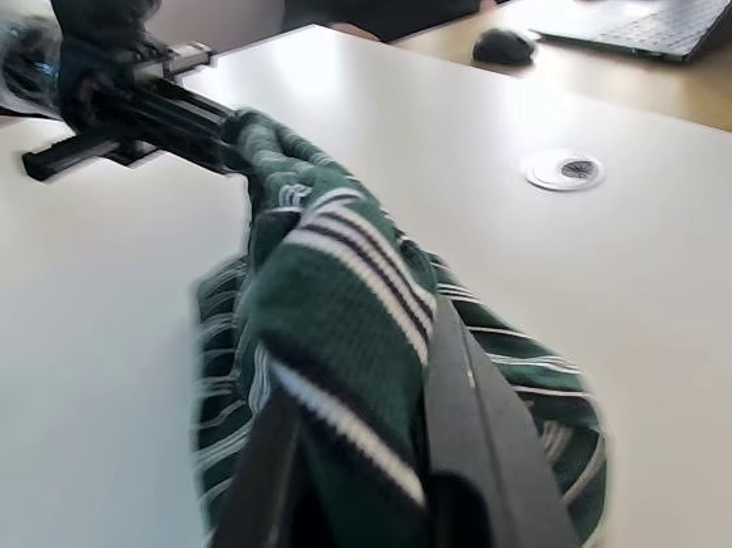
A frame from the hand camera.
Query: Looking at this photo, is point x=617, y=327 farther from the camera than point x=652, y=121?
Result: no
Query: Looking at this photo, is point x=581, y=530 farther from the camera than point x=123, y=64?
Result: no
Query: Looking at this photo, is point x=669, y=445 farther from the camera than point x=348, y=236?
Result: yes
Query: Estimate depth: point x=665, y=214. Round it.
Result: 26 cm
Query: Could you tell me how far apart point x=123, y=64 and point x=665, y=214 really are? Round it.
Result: 34 cm
